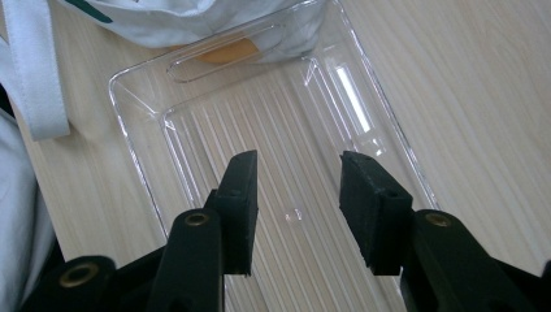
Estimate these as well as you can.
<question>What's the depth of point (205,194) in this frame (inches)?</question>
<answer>9.4in</answer>
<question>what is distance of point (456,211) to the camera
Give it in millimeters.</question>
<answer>241mm</answer>
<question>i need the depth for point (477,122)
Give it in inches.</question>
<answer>9.9in</answer>
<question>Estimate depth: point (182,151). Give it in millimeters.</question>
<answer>245mm</answer>
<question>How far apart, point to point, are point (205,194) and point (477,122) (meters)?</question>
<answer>0.249m</answer>
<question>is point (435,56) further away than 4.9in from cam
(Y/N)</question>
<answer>Y</answer>
